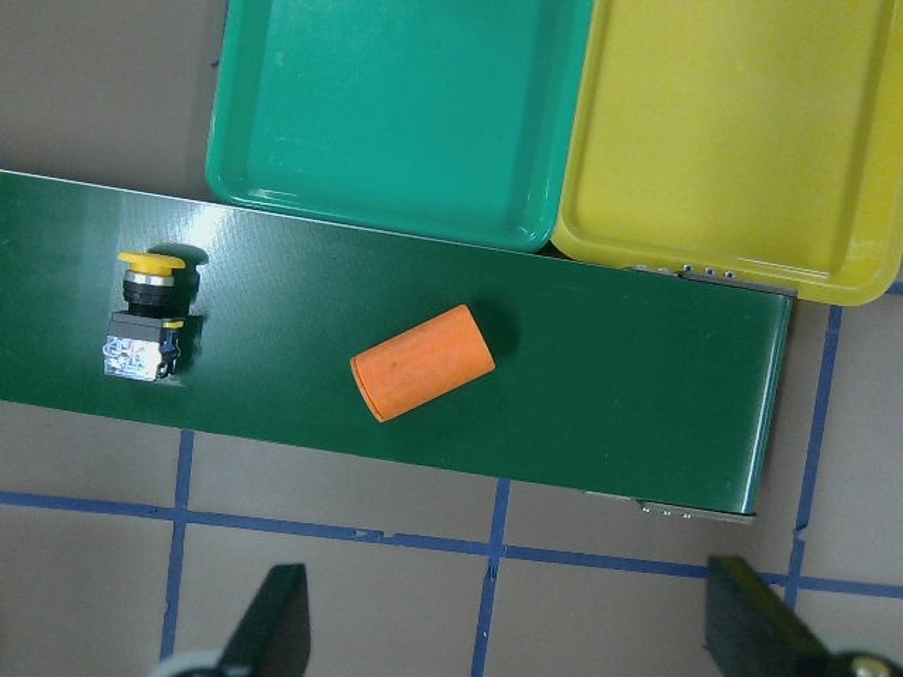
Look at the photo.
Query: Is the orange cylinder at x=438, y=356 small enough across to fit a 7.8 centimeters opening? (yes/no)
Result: Yes.
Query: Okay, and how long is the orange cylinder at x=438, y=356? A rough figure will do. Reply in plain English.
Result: The actual length of the orange cylinder at x=438, y=356 is close to 8 centimeters.
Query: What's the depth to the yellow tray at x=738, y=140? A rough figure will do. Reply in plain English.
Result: The yellow tray at x=738, y=140 appears at a camera distance of 49 centimeters.
